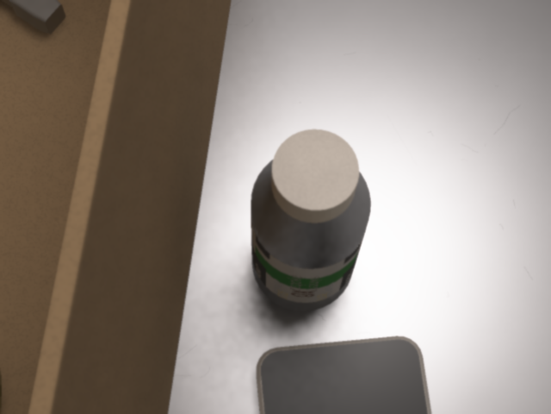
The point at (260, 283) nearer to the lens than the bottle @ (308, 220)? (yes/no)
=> No
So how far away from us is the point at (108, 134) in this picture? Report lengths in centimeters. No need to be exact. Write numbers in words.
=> Twenty-three centimetres
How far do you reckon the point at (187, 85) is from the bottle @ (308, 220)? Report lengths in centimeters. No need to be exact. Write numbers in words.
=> Seven centimetres
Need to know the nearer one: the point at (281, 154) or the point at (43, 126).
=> The point at (281, 154)
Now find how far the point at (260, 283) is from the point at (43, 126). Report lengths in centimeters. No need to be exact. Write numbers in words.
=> Thirteen centimetres
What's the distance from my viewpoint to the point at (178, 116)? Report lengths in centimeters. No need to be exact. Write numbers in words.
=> Thirty-five centimetres
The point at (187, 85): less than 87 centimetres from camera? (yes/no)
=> Yes
